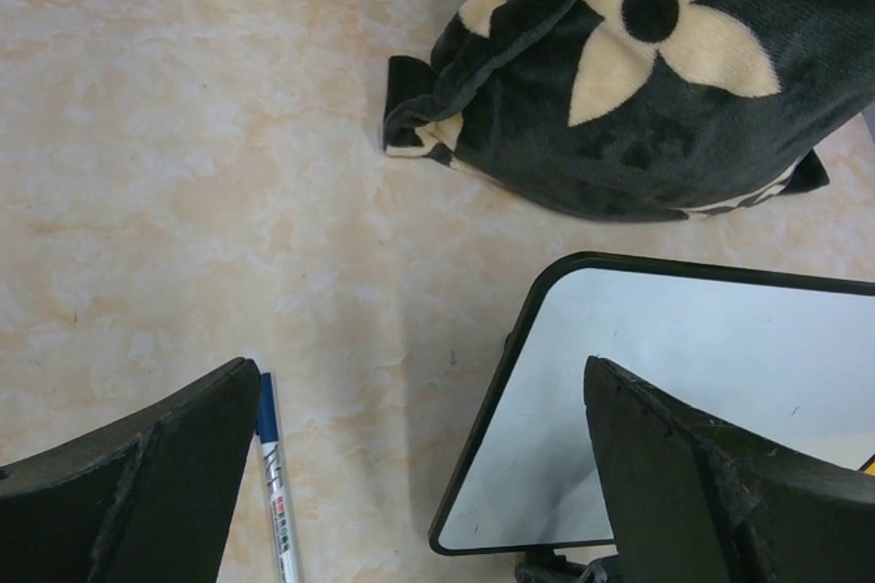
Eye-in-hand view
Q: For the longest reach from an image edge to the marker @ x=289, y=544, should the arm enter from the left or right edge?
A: Right.
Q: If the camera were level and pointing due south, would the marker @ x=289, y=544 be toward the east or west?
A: East.
